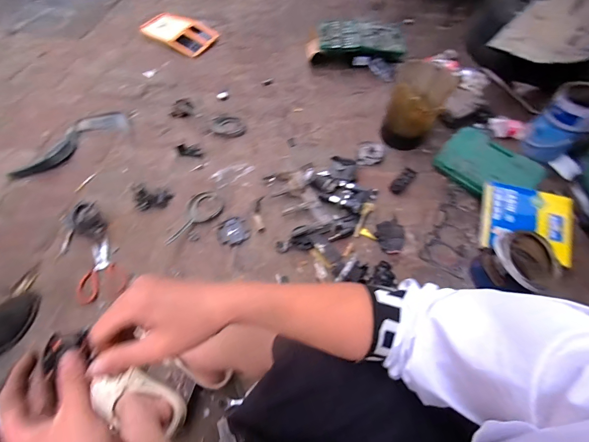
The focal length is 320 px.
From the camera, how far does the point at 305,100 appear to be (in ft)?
4.317

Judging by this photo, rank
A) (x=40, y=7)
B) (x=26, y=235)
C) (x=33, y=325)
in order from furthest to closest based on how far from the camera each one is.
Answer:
(x=40, y=7), (x=26, y=235), (x=33, y=325)

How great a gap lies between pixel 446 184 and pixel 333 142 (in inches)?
16.60

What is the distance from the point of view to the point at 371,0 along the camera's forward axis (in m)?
1.604

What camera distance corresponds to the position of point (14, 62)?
129.2 cm

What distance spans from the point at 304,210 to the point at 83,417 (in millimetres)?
806

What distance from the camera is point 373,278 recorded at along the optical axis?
880 mm

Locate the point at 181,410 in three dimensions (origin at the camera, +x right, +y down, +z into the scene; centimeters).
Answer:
(-24.5, 40.8, 67.9)

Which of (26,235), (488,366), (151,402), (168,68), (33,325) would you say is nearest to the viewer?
(488,366)

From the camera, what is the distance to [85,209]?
91.4 cm

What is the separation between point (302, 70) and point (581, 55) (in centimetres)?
98.9

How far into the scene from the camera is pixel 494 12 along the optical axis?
140.5 centimetres

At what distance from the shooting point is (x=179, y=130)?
115.1 centimetres

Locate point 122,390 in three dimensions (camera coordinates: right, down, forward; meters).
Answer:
(-0.357, 0.351, 0.646)

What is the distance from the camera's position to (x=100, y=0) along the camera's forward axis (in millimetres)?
1587

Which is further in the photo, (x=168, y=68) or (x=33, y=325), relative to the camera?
(x=168, y=68)

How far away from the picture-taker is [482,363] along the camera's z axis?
250mm

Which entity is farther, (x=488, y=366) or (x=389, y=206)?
(x=389, y=206)

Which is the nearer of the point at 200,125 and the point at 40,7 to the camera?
the point at 200,125

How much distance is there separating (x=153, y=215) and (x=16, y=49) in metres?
1.121

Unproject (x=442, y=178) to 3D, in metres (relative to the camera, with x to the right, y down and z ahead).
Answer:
(0.521, -0.150, 1.128)

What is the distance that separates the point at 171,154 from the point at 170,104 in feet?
0.791

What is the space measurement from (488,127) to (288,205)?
2.903ft
